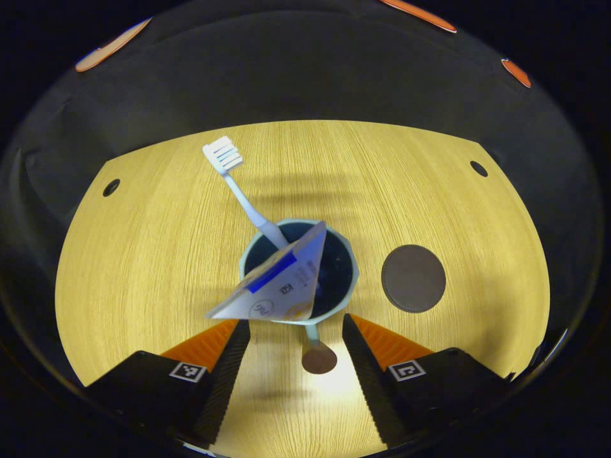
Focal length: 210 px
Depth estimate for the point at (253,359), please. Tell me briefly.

17.9 centimeters.

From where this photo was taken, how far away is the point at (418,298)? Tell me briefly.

Roughly 22.2 centimeters from the viewpoint.

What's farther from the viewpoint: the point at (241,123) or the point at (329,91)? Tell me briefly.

The point at (241,123), by depth.

